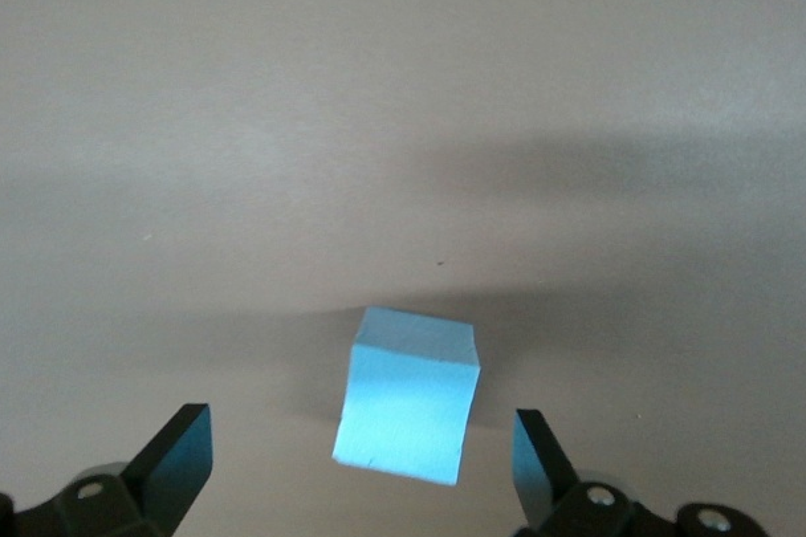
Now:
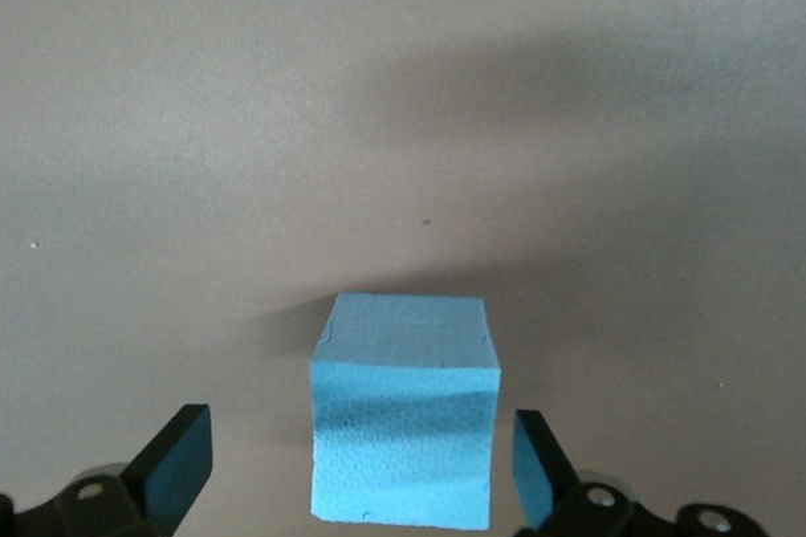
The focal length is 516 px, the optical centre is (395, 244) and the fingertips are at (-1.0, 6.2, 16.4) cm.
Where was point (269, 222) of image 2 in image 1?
[312, 248]
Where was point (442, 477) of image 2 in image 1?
[429, 439]
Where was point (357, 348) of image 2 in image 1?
[384, 341]
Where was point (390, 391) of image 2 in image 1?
[403, 372]
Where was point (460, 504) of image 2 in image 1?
[439, 460]
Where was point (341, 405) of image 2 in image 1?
[368, 377]
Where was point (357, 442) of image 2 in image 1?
[374, 406]
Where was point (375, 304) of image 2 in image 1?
[395, 317]
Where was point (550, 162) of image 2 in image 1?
[546, 229]
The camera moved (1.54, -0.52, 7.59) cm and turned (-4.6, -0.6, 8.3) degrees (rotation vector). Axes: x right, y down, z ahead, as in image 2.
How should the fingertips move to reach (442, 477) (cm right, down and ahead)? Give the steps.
Same point in image 1: (429, 439)
Lens distortion: small
With the camera's turn undone = (429, 439) rotated by (4.6, 0.6, -8.3) degrees = (458, 386)
Disparity in y = 386 - 477 = -91 px
Pixels from centre = 386 - 244 = 142 px
Depth = (focal length · move down - pixels from centre · move ahead) / disparity = (516 · (-0.52) - 142 · 7.59) / (-91) = (-268.32 - 1077.78) / (-91) = -1346.1 / (-91) = 14.8 cm
Right of the camera = (x - centre x) · depth / focal length = (442 - 395) · 14.8 / 516 = 1.3 cm
Down from the camera = (y - centre y) · depth / focal length = (477 - 244) · 14.8 / 516 = 6.7 cm
From the fingertips = (right, down, depth) - fingertips = (1.3, 6.7, 14.8) - (-1.0, 6.2, 16.4) = (2.3, 0.5, -1.6) cm
Between the fingers? maybe
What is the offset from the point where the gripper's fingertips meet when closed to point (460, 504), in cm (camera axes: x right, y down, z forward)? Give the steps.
Same point in image 1: (439, 460)
Lens distortion: small
With the camera's turn undone = (439, 460) rotated by (4.6, 0.6, -8.3) degrees = (470, 405)
Disparity in y = 405 - 504 = -99 px
Pixels from centre = 405 - 244 = 161 px
Depth = (focal length · move down - pixels from centre · move ahead) / disparity = (516 · (-0.52) - 161 · 7.59) / (-99) = (-268.32 - 1221.99) / (-99) = -1490.31 / (-99) = 15.1 cm
Right of the camera = (x - centre x) · depth / focal length = (460 - 395) · 15.1 / 516 = 1.9 cm
Down from the camera = (y - centre y) · depth / focal length = (504 - 244) · 15.1 / 516 = 7.6 cm
From the fingertips = (right, down, depth) - fingertips = (1.9, 7.6, 15.1) - (-1.0, 6.2, 16.4) = (2.9, 1.4, -1.3) cm
Between the fingers? maybe
